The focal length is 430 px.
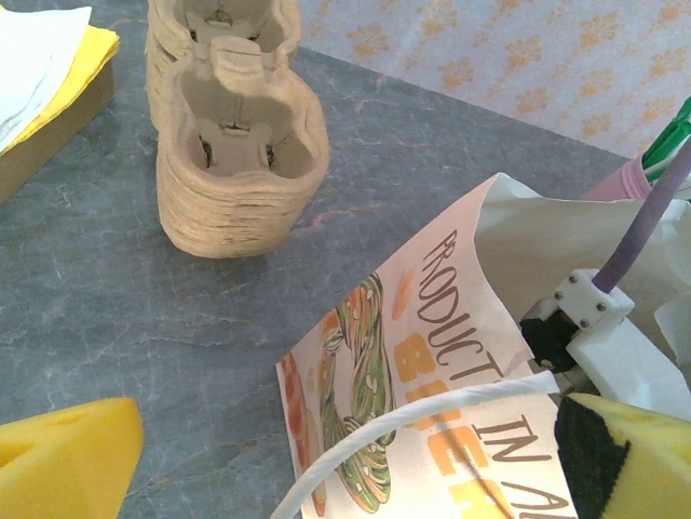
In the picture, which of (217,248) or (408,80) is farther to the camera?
(408,80)

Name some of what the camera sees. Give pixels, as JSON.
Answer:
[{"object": "white cord handle", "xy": [408, 412]}]

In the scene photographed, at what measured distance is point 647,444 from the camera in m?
0.07

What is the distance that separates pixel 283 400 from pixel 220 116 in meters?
0.22

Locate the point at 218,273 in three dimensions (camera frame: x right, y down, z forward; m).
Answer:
(-0.107, 0.011, 0.374)

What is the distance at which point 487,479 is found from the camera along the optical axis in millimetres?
149

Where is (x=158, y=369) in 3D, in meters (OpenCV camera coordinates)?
(-0.138, 0.082, 0.320)

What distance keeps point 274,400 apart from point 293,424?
0.102ft

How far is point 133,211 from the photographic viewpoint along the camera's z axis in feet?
1.21

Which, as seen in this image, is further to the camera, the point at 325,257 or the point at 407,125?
the point at 407,125

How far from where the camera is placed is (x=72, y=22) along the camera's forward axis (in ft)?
1.14

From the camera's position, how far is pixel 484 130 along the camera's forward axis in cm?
64.2

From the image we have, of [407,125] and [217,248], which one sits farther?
[407,125]

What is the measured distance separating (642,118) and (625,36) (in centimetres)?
18.8

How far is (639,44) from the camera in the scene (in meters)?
0.59

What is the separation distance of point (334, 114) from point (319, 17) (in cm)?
12.8

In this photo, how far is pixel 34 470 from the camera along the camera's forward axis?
0.07m

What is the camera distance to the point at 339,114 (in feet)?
1.74
